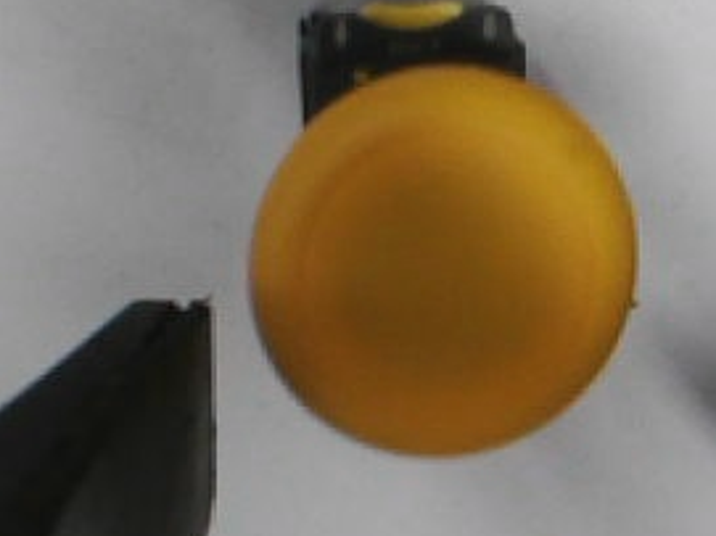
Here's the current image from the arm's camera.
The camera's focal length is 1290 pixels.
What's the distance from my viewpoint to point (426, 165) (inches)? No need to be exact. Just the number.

5

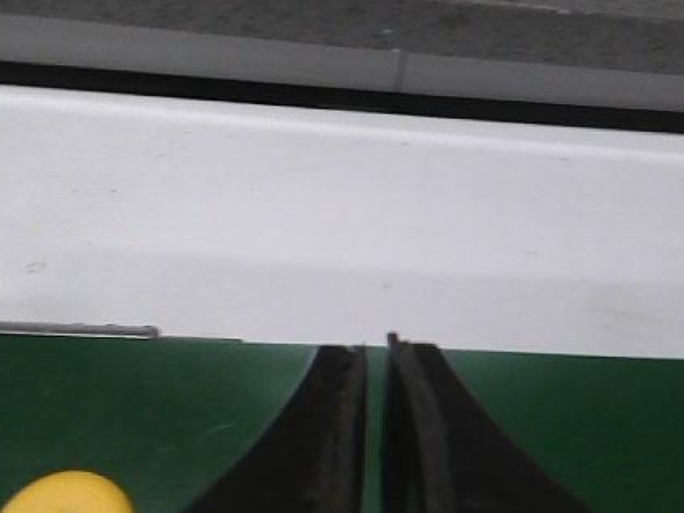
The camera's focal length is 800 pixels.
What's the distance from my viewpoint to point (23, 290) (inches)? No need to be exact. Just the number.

16

